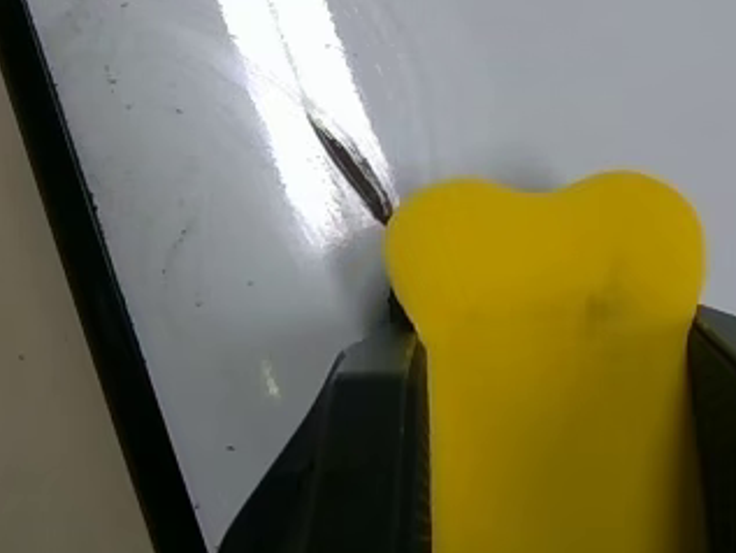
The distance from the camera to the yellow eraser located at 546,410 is 0.089 m.
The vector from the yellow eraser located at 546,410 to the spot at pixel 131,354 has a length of 0.043 m.
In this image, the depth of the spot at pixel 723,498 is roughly 0.078 m.
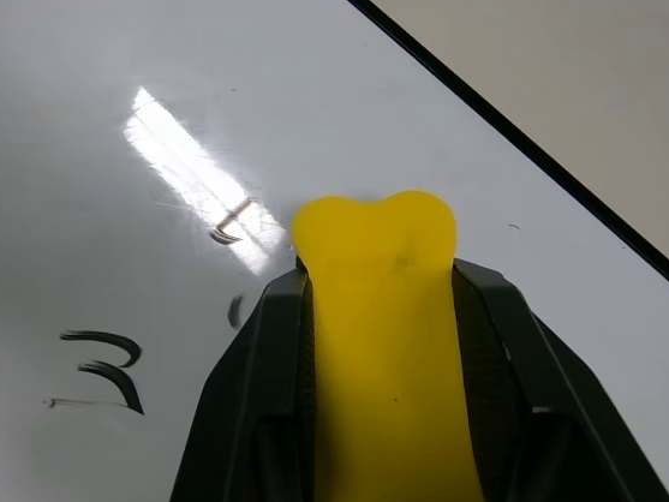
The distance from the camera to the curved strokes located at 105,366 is 0.105 m.
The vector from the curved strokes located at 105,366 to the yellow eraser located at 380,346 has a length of 0.062 m.
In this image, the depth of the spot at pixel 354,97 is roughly 0.125 m.
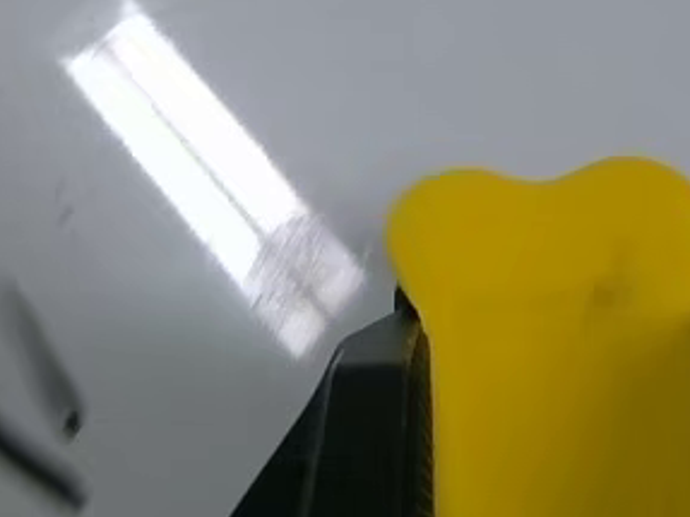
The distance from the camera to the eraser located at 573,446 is 0.085 m.
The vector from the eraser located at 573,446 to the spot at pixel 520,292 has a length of 0.017 m.
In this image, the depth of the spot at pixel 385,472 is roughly 0.067 m.
